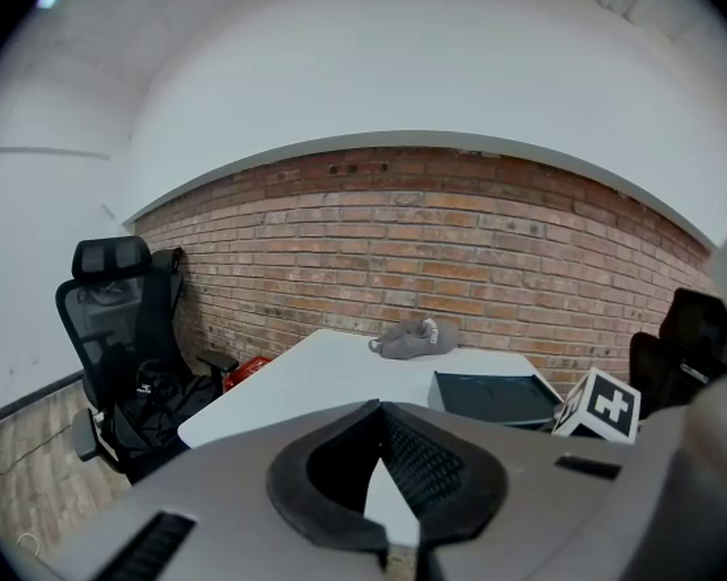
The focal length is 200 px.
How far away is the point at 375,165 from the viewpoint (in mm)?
657

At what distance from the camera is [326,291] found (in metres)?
0.788

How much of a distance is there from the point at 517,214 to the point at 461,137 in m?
0.311

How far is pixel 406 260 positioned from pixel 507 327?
0.439m

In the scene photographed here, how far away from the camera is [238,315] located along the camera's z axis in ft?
3.197

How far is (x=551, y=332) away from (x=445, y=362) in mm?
447

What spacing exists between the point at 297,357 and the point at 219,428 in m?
0.305

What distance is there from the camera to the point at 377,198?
67.4cm

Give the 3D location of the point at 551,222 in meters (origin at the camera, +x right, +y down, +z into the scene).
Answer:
(0.637, -0.248, 0.498)

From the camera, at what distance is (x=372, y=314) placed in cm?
74.2

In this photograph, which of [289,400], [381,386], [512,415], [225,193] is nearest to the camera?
[512,415]

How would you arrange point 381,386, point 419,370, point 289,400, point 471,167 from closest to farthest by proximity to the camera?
point 289,400 < point 381,386 < point 419,370 < point 471,167

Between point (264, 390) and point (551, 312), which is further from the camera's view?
point (551, 312)

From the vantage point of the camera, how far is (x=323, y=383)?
1.481 ft

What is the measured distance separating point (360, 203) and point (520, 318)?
2.325 ft

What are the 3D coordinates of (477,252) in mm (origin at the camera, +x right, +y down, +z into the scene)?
(377, -132, 599)

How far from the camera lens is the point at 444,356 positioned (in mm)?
599

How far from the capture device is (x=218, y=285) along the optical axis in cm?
99.4

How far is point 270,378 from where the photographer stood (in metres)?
0.454

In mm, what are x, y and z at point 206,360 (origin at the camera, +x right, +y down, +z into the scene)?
(-670, 282, 698)

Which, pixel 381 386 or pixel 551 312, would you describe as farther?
pixel 551 312

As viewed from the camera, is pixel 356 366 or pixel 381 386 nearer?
pixel 381 386

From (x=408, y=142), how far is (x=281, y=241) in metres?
0.620
